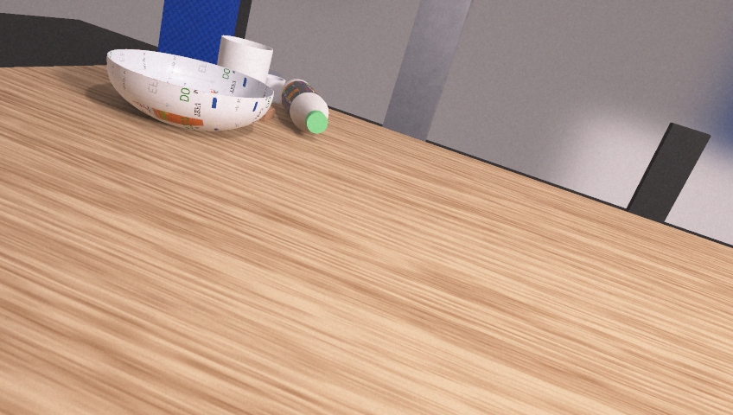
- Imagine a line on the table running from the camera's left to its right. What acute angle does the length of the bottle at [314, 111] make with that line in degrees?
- 72°
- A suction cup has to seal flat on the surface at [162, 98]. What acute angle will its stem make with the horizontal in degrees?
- 14°
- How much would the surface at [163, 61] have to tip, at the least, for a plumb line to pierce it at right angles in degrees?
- 83°
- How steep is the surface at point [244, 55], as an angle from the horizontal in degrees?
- 89°
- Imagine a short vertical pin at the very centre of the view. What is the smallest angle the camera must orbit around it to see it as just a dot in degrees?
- 70°
